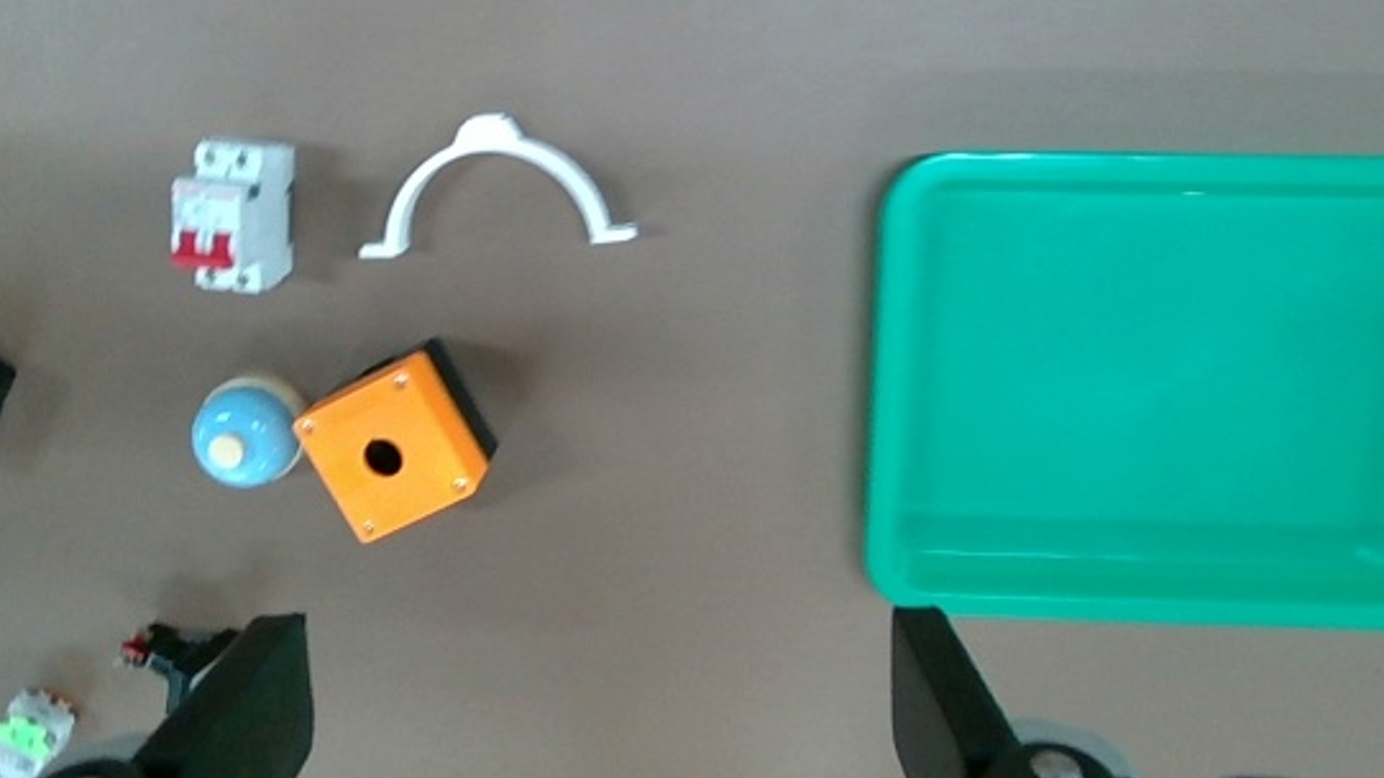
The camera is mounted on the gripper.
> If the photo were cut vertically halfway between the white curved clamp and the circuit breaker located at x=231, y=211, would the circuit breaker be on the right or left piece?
left
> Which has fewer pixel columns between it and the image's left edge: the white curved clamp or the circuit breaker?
the circuit breaker
